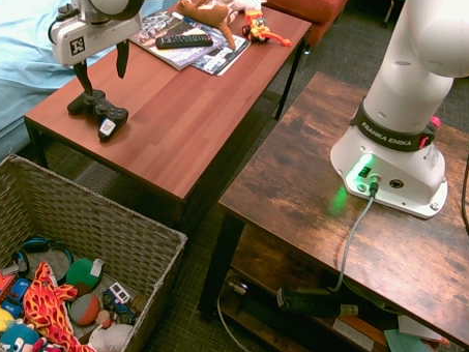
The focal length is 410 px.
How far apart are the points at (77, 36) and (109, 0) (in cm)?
17.3
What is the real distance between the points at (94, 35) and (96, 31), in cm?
0.9
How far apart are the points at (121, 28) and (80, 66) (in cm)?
11.4
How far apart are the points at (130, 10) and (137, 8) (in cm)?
1.0
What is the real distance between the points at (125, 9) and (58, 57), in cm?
21.0
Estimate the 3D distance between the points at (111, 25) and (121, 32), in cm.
3.2
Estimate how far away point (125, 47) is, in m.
0.86
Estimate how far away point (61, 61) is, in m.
0.75
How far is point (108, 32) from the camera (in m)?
0.80
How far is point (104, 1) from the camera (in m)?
0.60
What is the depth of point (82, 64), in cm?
79.7
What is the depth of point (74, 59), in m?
0.77
